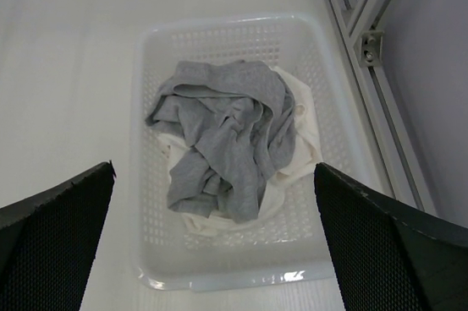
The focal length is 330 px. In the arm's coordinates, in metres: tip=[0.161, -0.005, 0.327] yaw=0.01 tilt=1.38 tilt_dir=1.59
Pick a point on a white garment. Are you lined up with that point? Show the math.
White garment: at (306, 156)
Where the gripper would land if lowered straight down: (221, 255)
Error right in the picture ≈ 0.111 m
Error up in the picture ≈ 0.112 m
Picture right, in the arm's axes = (cos(yaw), sin(yaw)) = (cos(0.01), sin(0.01)) = (1.000, 0.010)
Picture up, in the arm's axes = (-sin(yaw), cos(yaw)) = (-0.010, 1.000)
Move = error right * picture right + error up * picture up = 0.111 * (1.000, 0.010) + 0.112 * (-0.010, 1.000) = (0.110, 0.113) m
New position = tip + move = (0.161, -0.005) + (0.110, 0.113) = (0.271, 0.108) m
Length of the move = sqrt(0.110^2 + 0.113^2) = 0.158 m
Lined up (within 0.02 m)? 0.158 >= 0.02, so no
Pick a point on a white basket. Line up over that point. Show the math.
White basket: at (285, 249)
Where the gripper would land if lowered straight down: (221, 255)
Error right in the picture ≈ 0.082 m
Error up in the picture ≈ 0.005 m
Picture right, in the arm's axes = (cos(yaw), sin(yaw)) = (cos(0.01), sin(0.01)) = (1.000, 0.010)
Picture up, in the arm's axes = (-sin(yaw), cos(yaw)) = (-0.010, 1.000)
Move = error right * picture right + error up * picture up = 0.082 * (1.000, 0.010) + 0.005 * (-0.010, 1.000) = (0.082, 0.006) m
New position = tip + move = (0.161, -0.005) + (0.082, 0.006) = (0.243, 0.001) m
Length of the move = sqrt(0.082^2 + 0.006^2) = 0.082 m
Lined up to begin with (within 0.02 m)? 0.082 >= 0.02, so no
